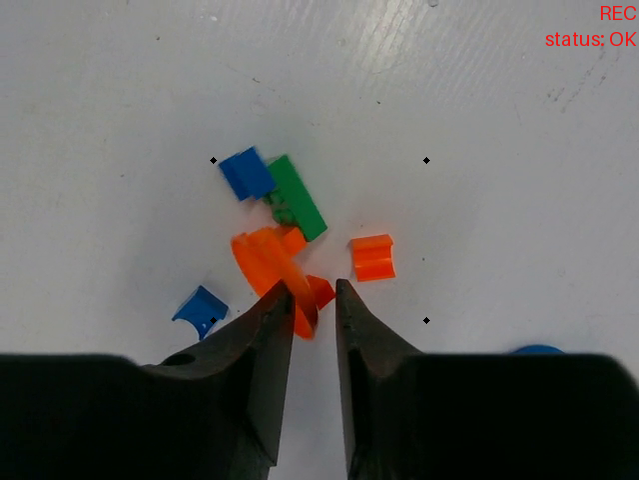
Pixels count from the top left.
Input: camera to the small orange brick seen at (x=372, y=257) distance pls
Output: 159 mm.
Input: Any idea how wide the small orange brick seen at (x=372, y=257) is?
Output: 16 mm.
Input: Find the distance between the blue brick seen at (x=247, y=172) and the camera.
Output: 141 mm.
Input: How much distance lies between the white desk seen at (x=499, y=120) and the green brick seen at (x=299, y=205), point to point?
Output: 83 mm.
